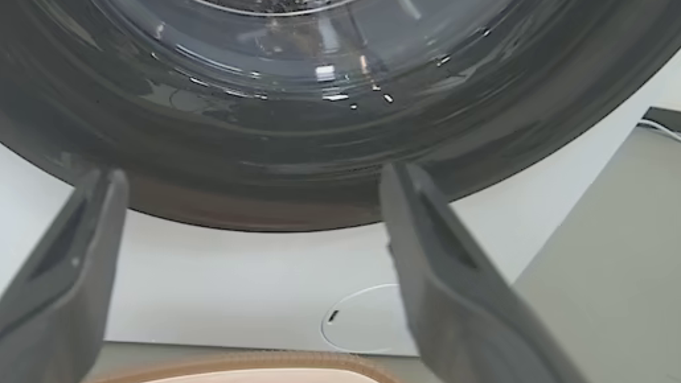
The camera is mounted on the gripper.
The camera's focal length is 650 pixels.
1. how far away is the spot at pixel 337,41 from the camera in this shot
411 mm
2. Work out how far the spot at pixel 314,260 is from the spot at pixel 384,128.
167 mm
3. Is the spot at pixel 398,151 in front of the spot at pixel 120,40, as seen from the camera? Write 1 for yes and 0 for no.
0
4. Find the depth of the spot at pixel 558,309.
838 mm
